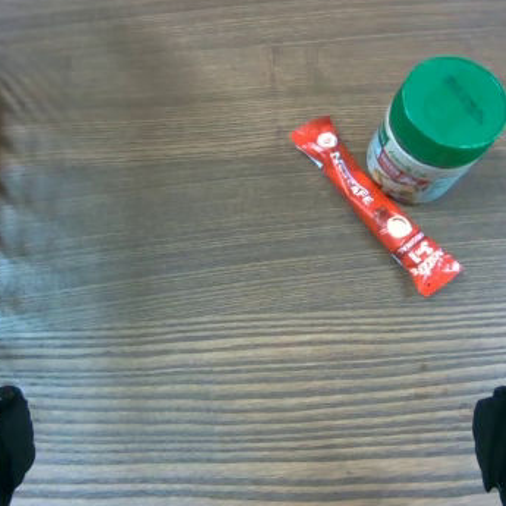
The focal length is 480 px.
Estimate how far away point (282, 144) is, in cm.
36.5
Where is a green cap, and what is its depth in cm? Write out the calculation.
Pixel: (451, 109)
Edge pixels: (414, 157), (482, 67)
Size in the image = √((482 − 414)² + (157 − 67)²) = 113 px
Actual size ≈ 6.9 cm
Depth = focal length × actual size ÷ size in the image = 480 × 6.9 ÷ 113 = 29.3 cm
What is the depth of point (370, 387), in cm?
31.1
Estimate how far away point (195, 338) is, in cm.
31.7
